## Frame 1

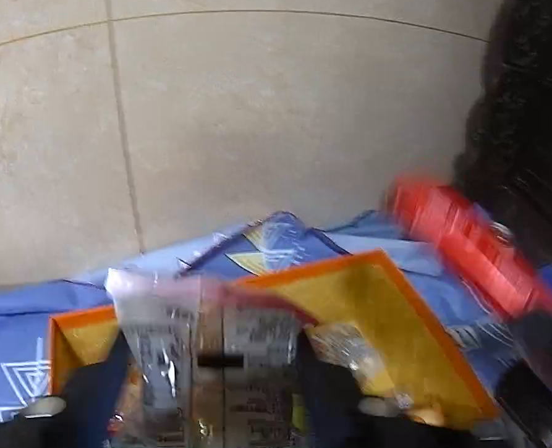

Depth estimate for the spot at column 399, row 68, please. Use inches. The camera sees the spot at column 399, row 68 at a depth of 17.4 inches.
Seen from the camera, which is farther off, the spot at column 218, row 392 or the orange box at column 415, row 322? Seen from the camera, of the spot at column 218, row 392 and the orange box at column 415, row 322 the further one is the orange box at column 415, row 322.
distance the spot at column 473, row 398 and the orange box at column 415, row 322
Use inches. The estimated distance from the orange box at column 415, row 322 to the spot at column 473, row 398 is 3.9 inches.
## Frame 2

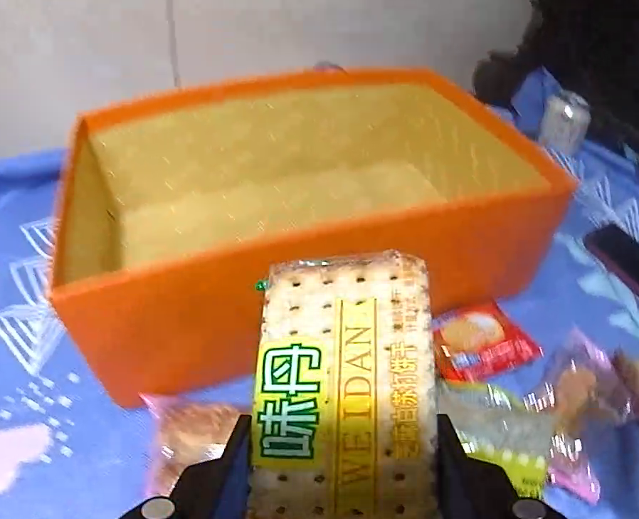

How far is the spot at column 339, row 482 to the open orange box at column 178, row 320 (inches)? The spot at column 339, row 482 and the open orange box at column 178, row 320 are 5.7 inches apart.
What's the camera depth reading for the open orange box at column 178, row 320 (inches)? The distance between the camera and the open orange box at column 178, row 320 comes out to 8.5 inches.
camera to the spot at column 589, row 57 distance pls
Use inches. The spot at column 589, row 57 has a depth from the camera of 20.4 inches.
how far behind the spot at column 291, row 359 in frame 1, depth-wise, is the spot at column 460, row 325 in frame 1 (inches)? Subtracting the depth of the spot at column 291, row 359 in frame 1 from that of the spot at column 460, row 325 in frame 1 gives 13.6 inches.
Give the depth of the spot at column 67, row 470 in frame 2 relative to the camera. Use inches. The camera sees the spot at column 67, row 470 in frame 2 at a depth of 8.7 inches.
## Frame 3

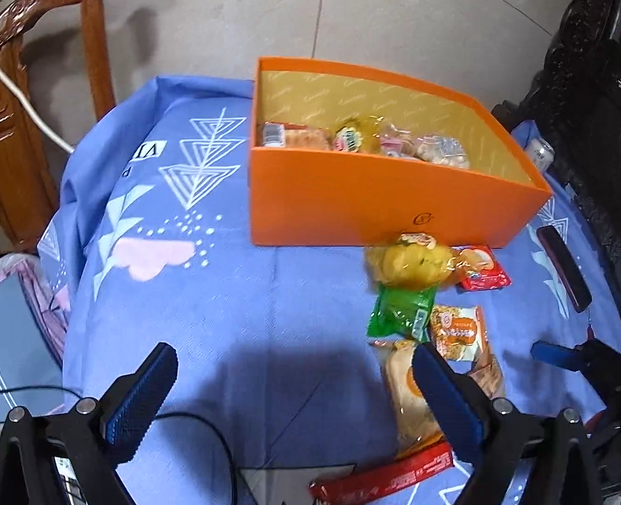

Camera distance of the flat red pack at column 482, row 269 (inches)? In camera coordinates, the flat red pack at column 482, row 269 has a depth of 10.7 inches.
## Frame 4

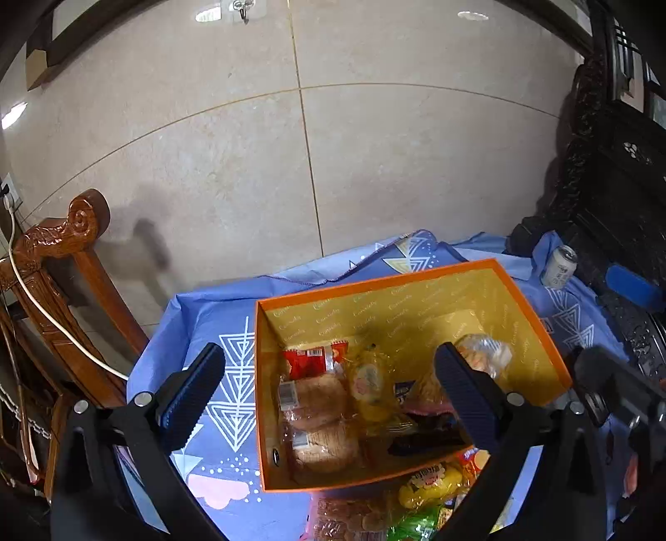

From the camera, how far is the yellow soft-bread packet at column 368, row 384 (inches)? Along the camera's viewing axis, the yellow soft-bread packet at column 368, row 384 is 9.5 inches out.
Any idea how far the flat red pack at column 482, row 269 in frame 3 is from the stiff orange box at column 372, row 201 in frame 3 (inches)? Straight-line distance, the flat red pack at column 482, row 269 in frame 3 to the stiff orange box at column 372, row 201 in frame 3: 6.0 inches.
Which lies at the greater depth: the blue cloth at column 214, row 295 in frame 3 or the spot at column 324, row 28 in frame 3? Between the blue cloth at column 214, row 295 in frame 3 and the spot at column 324, row 28 in frame 3, the more distant from the lens is the spot at column 324, row 28 in frame 3.
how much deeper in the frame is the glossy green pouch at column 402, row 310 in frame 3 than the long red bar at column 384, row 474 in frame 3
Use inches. Along the optical axis, the glossy green pouch at column 402, row 310 in frame 3 is offset behind the long red bar at column 384, row 474 in frame 3 by 2.4 inches.
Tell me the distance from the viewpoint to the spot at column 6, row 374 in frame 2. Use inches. The range from the camera to the spot at column 6, row 374 in frame 2 is 10.5 inches.
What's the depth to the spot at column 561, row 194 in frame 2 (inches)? The range from the camera to the spot at column 561, row 194 in frame 2 is 10.4 inches.
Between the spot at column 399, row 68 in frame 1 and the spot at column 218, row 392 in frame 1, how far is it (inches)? A string stretched from the spot at column 218, row 392 in frame 1 to the spot at column 399, row 68 in frame 1 would measure 17.9 inches.
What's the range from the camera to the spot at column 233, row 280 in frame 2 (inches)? Relative to the camera, the spot at column 233, row 280 in frame 2 sits at a depth of 8.3 inches.
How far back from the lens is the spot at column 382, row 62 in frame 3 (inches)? The distance from the camera to the spot at column 382, row 62 in frame 3 is 17.1 inches.
